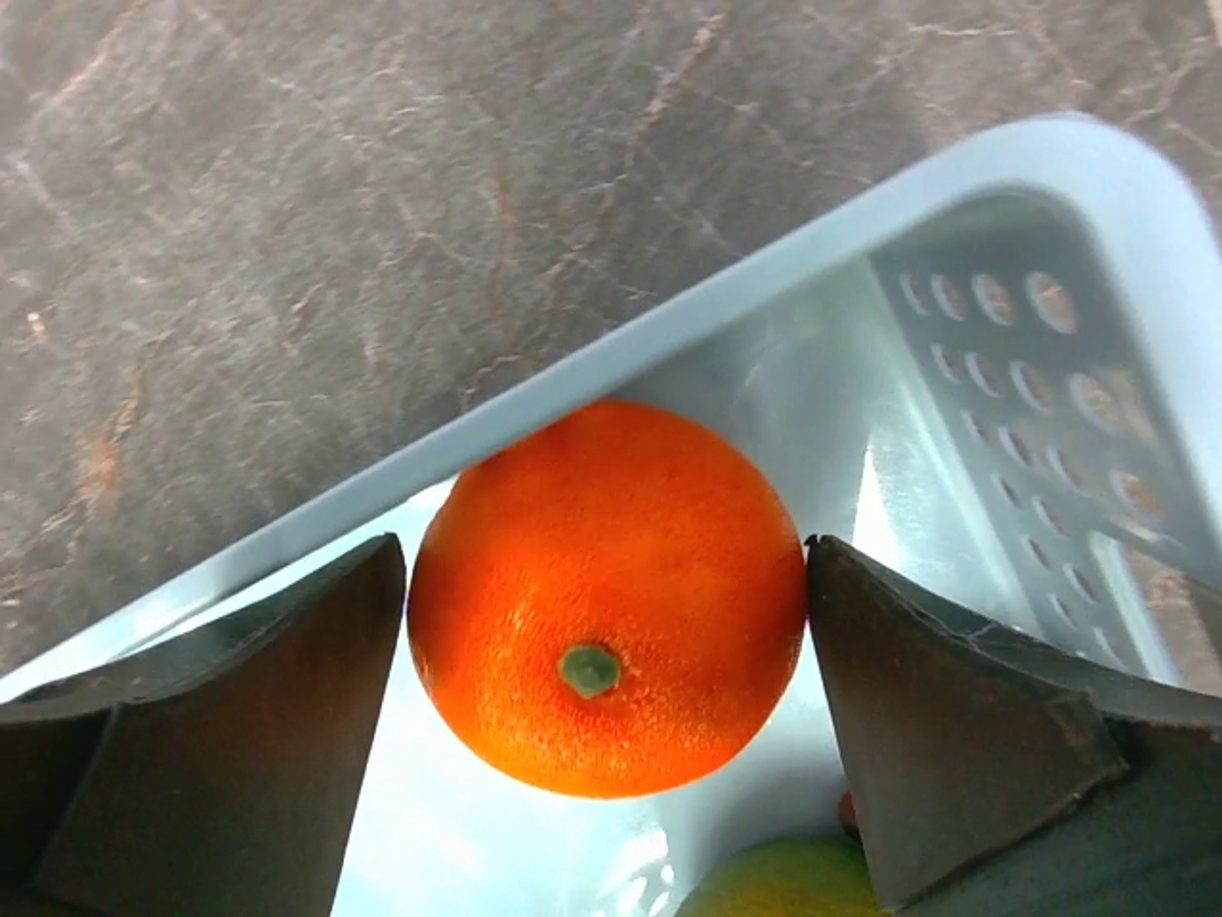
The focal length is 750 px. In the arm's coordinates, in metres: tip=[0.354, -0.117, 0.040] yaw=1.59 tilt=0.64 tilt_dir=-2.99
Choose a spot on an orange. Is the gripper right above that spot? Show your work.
Orange: pixel (608, 597)
Going straight down, the gripper lands at: (601, 545)
Offset right in the image ≈ 0.005 m
Offset up in the image ≈ 0.004 m
Image right, in the arm's axes = (cos(yaw), sin(yaw)) = (cos(1.59), sin(1.59)) = (-0.019, 1.000)
Image up, in the arm's axes = (-sin(yaw), cos(yaw)) = (-1.000, -0.019)
Move = offset right × image right + offset up × image up = 0.005 × (-0.019, 1.000) + 0.004 × (-1.000, -0.019) = (-0.004, 0.005) m
Goal = tip + move = (0.354, -0.117) + (-0.004, 0.005) = (0.350, -0.112) m
Distance to move = √((-0.004)² + 0.005²) = 0.006 m
Lined up (within 0.02 m)? 0.006 < 0.02, so yes
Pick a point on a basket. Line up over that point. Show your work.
Basket: pixel (965, 367)
Going straight down, the gripper lands at: (601, 545)
Offset right in the image ≈ 0.067 m
Offset up in the image ≈ 0.036 m
Image right, in the arm's axes = (cos(yaw), sin(yaw)) = (cos(1.59), sin(1.59)) = (-0.019, 1.000)
Image up, in the arm's axes = (-sin(yaw), cos(yaw)) = (-1.000, -0.019)
Move = offset right × image right + offset up × image up = 0.067 × (-0.019, 1.000) + 0.036 × (-1.000, -0.019) = (-0.037, 0.066) m
Goal = tip + move = (0.354, -0.117) + (-0.037, 0.066) = (0.317, -0.051) m
Distance to move = √((-0.037)² + 0.066²) = 0.076 m
Lined up before the move (within 0.02 m)? 0.076 ≥ 0.02, so no
